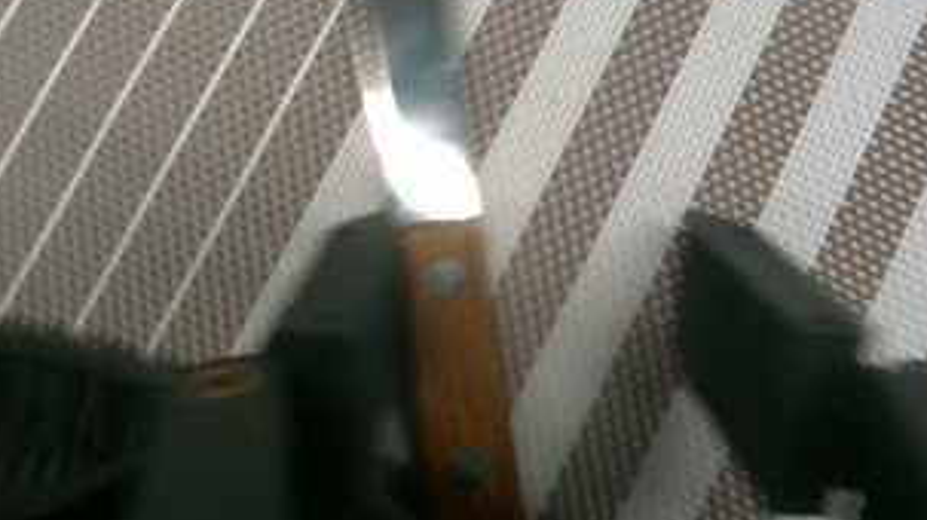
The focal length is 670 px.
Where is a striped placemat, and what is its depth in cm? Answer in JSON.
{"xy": [102, 163], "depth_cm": 11.2}
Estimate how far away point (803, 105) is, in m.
0.112
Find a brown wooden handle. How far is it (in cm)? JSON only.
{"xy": [460, 390], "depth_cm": 9.0}
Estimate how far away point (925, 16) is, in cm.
11.3
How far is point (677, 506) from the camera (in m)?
0.105
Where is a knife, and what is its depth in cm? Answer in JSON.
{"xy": [408, 62], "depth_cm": 11.3}
